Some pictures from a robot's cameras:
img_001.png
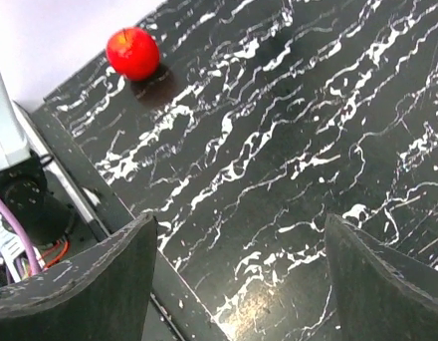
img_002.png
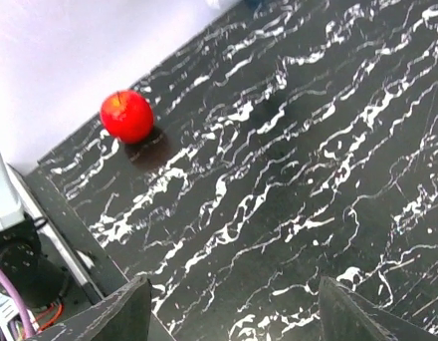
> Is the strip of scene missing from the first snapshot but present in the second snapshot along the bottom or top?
Top.
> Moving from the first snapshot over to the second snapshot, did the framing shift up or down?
Up.
